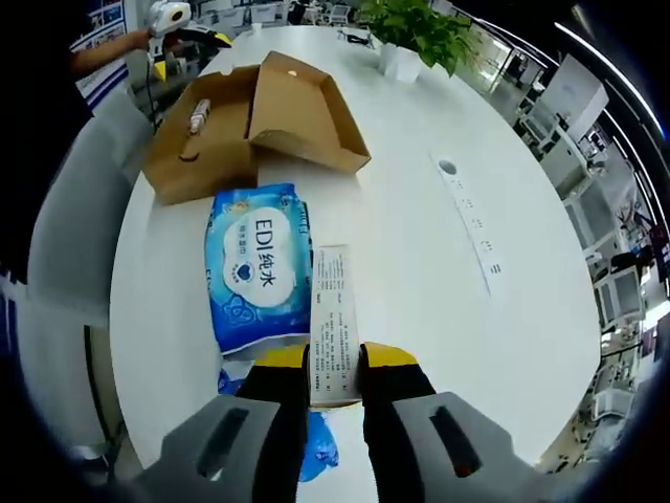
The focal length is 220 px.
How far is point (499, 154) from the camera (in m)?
0.454
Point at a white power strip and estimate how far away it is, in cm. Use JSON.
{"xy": [466, 215], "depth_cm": 32.7}
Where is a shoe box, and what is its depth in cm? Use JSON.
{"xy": [246, 115], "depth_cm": 36.5}
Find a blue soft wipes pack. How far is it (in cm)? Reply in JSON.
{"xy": [258, 267], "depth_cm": 21.2}
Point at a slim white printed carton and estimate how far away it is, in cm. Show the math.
Pixel: (333, 330)
Edges: (310, 326), (356, 325)
Size in pixels = √((356 - 310)² + (326 - 325)²) = 46 px
True size ≈ 2.6 cm
Distance = focal length × true size / size in pixels = 220 × 2.6 / 46 = 12.4 cm
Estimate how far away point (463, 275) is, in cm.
27.9
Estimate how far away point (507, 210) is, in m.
0.356
